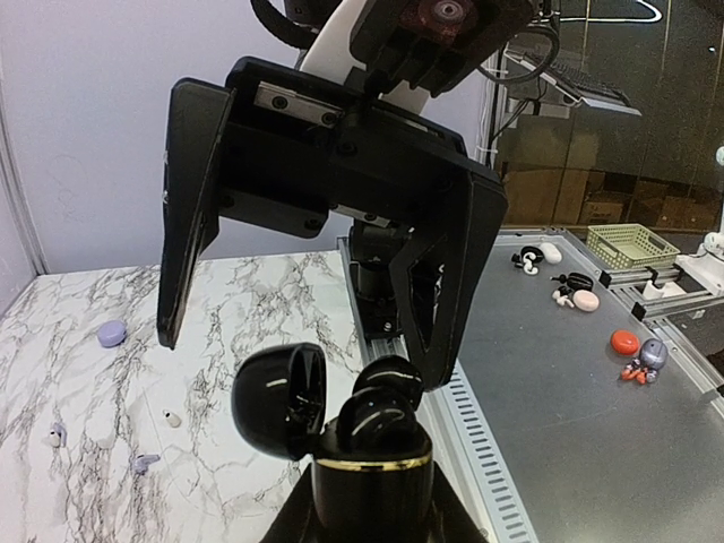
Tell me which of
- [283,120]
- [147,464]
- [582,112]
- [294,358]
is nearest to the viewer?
[294,358]

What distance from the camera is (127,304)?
0.57m

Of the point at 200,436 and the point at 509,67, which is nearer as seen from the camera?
the point at 200,436

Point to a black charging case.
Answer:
[373,476]

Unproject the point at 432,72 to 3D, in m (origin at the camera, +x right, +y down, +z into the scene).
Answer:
(0.018, -0.060, 0.099)

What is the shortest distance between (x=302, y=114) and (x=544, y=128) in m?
2.79

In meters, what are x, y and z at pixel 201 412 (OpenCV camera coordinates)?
(-0.197, 0.157, 0.403)

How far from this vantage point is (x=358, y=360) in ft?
1.60

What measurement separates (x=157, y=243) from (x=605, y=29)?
3.09 meters

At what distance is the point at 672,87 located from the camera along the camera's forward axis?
2.27 metres

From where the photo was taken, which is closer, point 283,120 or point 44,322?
point 283,120

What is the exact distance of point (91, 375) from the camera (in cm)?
43.1

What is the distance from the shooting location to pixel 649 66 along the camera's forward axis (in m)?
2.18

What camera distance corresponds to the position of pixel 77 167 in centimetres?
60.4

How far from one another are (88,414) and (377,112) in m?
0.49

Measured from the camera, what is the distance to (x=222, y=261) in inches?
27.49

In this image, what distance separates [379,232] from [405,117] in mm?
366

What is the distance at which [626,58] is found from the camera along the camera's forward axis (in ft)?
7.03
